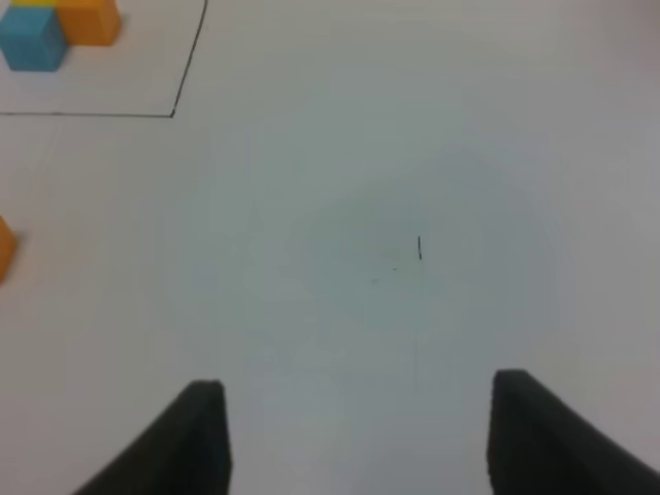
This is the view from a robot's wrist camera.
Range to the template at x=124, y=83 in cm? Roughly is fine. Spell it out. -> fifty-five centimetres
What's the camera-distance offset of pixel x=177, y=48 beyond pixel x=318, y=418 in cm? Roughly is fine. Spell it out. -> twenty-one centimetres
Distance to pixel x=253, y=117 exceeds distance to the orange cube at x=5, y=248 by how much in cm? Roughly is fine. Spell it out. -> ten centimetres
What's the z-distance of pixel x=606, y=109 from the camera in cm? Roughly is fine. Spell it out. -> fifty-four centimetres
